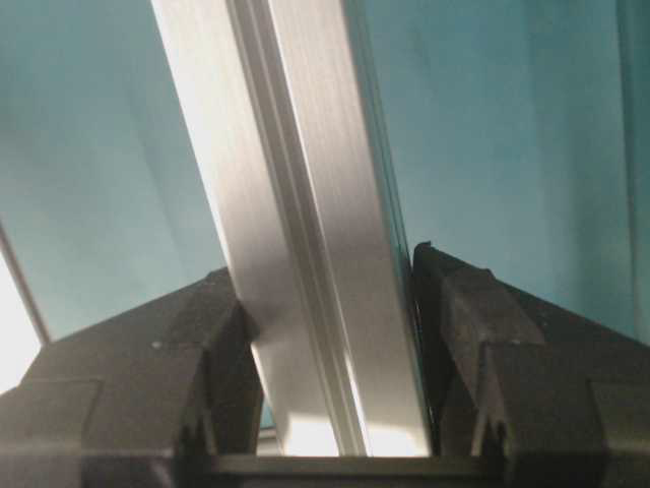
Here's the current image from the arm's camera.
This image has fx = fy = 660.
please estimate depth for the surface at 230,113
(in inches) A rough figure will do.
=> I'd say 4 inches.
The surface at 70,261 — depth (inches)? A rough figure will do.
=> It's roughly 20 inches from the lens.
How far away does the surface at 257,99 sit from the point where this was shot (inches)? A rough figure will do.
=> Estimated at 4 inches.
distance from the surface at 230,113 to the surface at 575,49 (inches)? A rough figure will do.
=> I'd say 15 inches.
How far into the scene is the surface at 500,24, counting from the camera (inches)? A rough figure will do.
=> About 17 inches from the camera.
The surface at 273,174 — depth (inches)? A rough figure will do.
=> Estimated at 4 inches.
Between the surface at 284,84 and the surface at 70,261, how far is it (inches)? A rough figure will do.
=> Roughly 18 inches in a straight line.
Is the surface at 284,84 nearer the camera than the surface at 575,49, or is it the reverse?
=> The closer one is the surface at 284,84.
